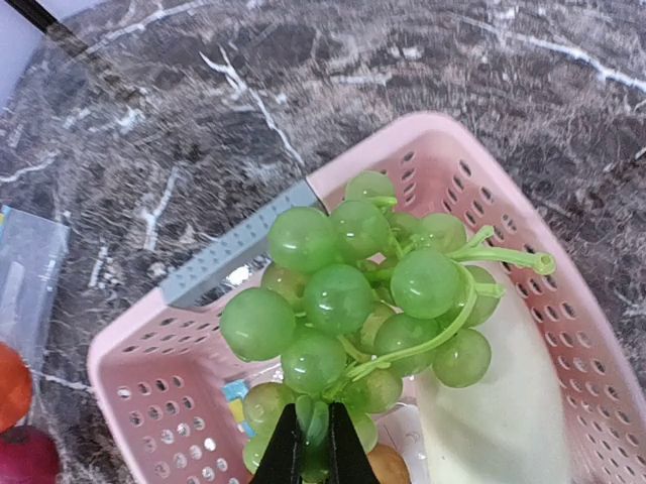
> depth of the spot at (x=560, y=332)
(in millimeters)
It's about 124 mm away.
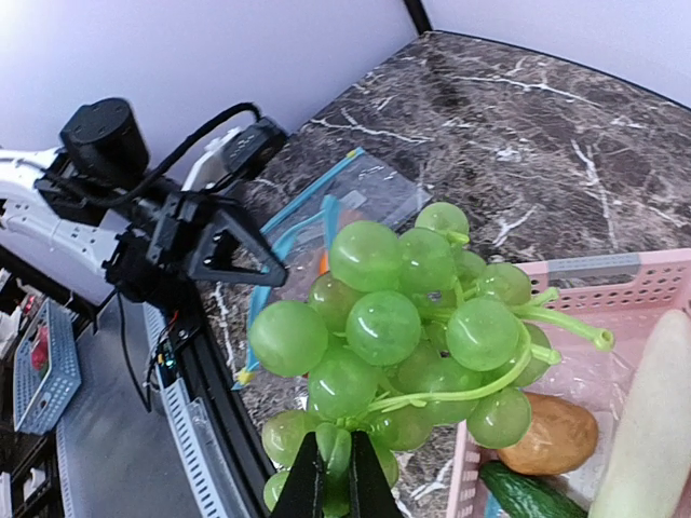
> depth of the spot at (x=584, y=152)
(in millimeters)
It's about 377 mm away.
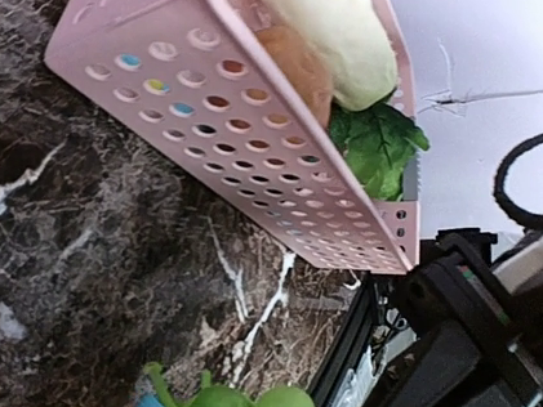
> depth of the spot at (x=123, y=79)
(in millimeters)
It's about 142 mm away.
